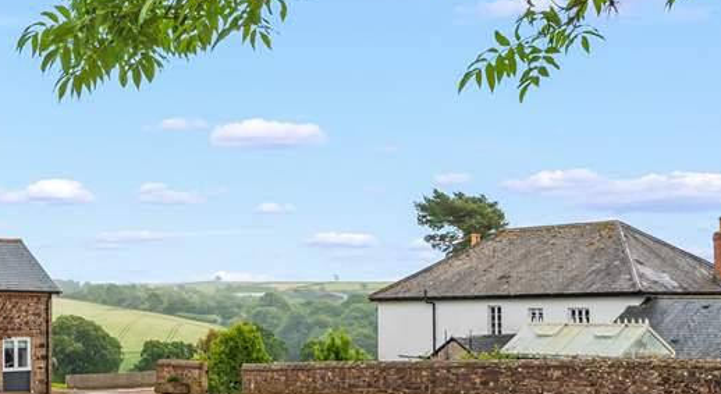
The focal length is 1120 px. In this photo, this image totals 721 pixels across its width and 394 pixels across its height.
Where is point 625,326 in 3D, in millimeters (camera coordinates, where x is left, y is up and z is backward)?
(-7049, -3542, -31737)

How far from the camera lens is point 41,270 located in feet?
127

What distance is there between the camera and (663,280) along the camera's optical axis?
44200 mm

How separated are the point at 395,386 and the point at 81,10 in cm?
2077

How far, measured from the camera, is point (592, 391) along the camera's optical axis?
22766mm

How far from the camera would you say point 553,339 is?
3278 cm

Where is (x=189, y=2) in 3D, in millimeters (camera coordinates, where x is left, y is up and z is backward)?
(842, 961, -5550)

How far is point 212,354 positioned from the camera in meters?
30.6

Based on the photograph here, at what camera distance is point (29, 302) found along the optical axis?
37145mm

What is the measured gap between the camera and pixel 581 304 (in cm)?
4395

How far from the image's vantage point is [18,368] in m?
36.1

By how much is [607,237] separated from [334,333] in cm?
1578

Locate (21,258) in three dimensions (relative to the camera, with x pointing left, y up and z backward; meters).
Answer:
(12.03, -2.13, -38.71)

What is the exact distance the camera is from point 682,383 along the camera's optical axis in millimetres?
21608
